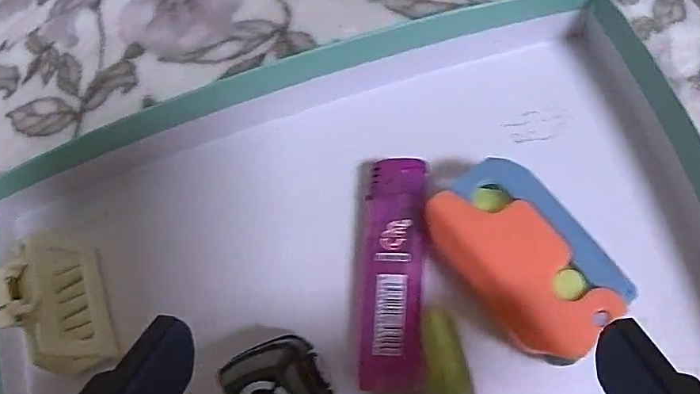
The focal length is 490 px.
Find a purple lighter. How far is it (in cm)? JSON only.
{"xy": [393, 277], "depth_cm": 15.0}
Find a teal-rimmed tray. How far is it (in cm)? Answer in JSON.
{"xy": [302, 63], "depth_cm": 16.8}
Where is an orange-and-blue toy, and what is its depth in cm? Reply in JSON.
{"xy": [517, 262], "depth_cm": 14.0}
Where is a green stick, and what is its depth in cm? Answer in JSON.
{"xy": [453, 384], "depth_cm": 11.7}
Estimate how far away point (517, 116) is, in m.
0.181
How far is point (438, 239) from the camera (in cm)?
14.8
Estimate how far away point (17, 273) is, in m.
0.127
